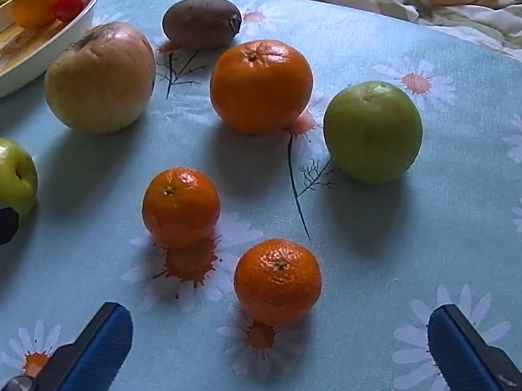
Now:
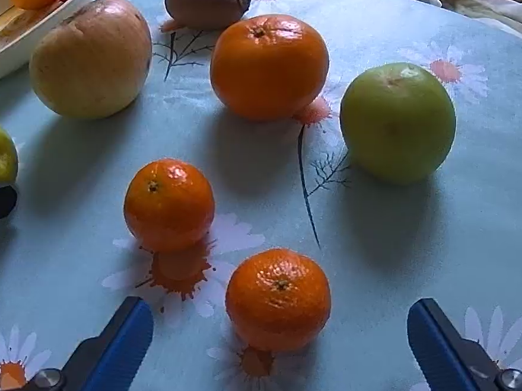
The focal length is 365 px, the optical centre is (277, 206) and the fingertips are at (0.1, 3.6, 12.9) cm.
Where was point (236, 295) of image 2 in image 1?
[244, 276]
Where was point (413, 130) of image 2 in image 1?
[386, 138]
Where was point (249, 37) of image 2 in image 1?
[244, 61]
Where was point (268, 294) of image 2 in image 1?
[271, 273]
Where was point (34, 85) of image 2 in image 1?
[50, 103]
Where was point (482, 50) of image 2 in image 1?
[451, 62]
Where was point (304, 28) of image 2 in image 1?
[291, 52]
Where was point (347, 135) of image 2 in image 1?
[329, 144]
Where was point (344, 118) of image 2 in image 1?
[327, 129]
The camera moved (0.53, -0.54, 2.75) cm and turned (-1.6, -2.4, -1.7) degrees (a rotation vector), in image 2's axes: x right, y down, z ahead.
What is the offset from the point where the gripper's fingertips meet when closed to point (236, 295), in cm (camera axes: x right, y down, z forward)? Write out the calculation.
Same point in image 1: (244, 276)
Lens distortion: small
With the camera's turn undone = (244, 276) rotated by (1.6, 2.4, 1.7) degrees = (258, 265)
Shift in y = 265 − 295 = -30 px
Pixels from centre = 265 − 206 = 59 px
Depth = (focal length × move down − pixels from centre × move ahead) / shift = (365 × (-0.54) − 59 × 2.75) / (-30) = (-197.1 − 162.25) / (-30) = -359.35 / (-30) = 12.0 cm
Right of the camera = (x − centre x) × depth / focal length = (236 − 277) × 12.0 / 365 = -1.3 cm
Down from the camera = (y − centre y) × depth / focal length = (295 − 206) × 12.0 / 365 = 2.9 cm
Offset = (right, down, depth) − fingertips = (-1.3, 2.9, 12.0) − (0.1, 3.6, 12.9) = (-1.4, -0.7, -0.9) cm
Between the fingers? yes
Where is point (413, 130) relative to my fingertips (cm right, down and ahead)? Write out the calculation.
Same point in image 1: (386, 138)
Lens distortion: small
With the camera's turn undone = (386, 138) rotated by (1.6, 2.4, 1.7) degrees = (406, 130)
Shift in x = 406 − 413 = -7 px, too small to triangulate
Estimated depth ≈ 13.1 cm
Right of the camera ≈ 5.2 cm
Down from the camera ≈ -3.0 cm
Offset = (right, down, depth) − fingertips = (5.2, -3.0, 13.1) − (0.1, 3.6, 12.9) = (5.1, -6.6, 0.2) cm
Between the fingers? no
